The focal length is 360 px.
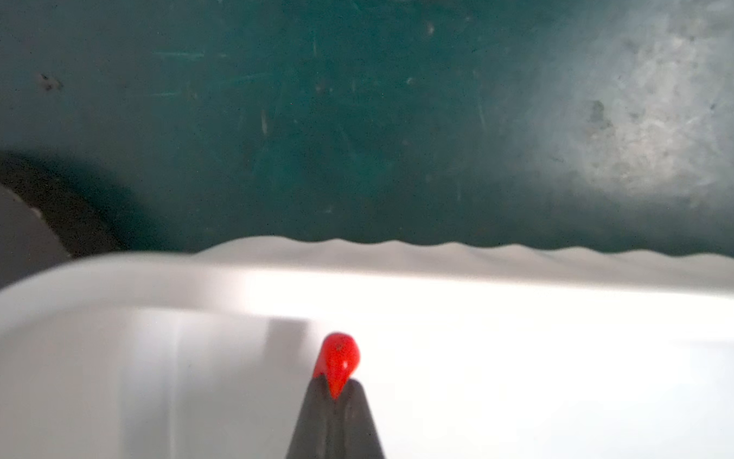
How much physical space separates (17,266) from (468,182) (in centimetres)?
12.6

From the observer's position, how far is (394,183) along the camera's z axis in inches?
4.08

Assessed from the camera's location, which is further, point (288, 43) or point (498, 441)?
point (498, 441)

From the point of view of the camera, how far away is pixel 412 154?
102mm

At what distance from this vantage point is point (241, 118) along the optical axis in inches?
3.94

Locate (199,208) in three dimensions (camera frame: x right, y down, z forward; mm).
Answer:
(-50, -6, 105)

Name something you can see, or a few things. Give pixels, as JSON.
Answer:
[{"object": "white box", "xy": [554, 288]}]

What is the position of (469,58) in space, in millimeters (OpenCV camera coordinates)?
(27, -44, 98)

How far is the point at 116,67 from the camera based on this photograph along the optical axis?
9.7cm

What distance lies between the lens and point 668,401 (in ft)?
0.375

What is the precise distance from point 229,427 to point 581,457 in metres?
0.105

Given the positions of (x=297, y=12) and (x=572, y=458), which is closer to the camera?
(x=297, y=12)

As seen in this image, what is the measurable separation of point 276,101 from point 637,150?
0.099 meters

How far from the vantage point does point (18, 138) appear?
101 millimetres

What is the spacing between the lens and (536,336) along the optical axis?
0.109m

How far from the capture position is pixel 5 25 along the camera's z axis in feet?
0.310

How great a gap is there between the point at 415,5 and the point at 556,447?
12.5 centimetres
